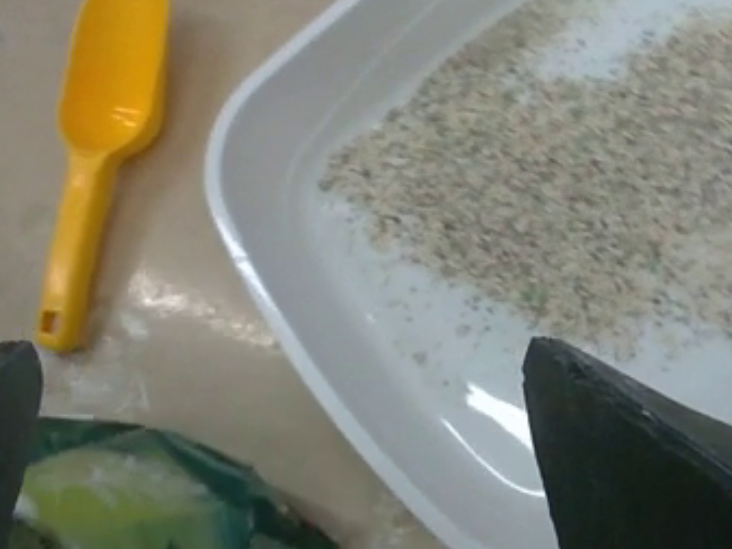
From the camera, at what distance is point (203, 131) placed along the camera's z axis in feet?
1.651

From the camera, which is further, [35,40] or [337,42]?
[35,40]

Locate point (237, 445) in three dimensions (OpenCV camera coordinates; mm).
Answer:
(-67, 89, 444)

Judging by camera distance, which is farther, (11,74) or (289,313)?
(11,74)

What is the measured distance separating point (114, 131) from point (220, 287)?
0.107 meters

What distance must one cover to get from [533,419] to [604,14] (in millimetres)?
375

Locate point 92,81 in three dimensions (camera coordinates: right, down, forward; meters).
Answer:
(-0.156, -0.110, 0.472)

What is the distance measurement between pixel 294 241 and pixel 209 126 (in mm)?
101

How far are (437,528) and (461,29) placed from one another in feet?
0.891

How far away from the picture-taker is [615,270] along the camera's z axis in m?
0.428

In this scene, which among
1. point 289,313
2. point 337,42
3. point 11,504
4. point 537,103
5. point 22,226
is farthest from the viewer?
point 22,226

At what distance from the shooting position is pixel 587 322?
16.71 inches

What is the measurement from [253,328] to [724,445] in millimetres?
376

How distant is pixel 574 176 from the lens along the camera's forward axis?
445 millimetres

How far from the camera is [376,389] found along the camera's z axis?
412 millimetres

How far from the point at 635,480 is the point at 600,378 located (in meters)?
0.019

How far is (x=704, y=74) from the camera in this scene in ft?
1.463

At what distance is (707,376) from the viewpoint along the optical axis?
1.338 feet

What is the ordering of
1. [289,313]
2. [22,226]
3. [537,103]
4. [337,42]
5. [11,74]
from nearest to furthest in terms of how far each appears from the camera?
[289,313] < [337,42] < [537,103] < [22,226] < [11,74]

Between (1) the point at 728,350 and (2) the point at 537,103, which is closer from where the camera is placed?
(1) the point at 728,350

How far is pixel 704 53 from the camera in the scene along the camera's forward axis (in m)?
0.450

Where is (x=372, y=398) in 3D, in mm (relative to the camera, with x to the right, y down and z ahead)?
(2, 57, 400)

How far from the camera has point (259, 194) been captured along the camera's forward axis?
1.425 ft
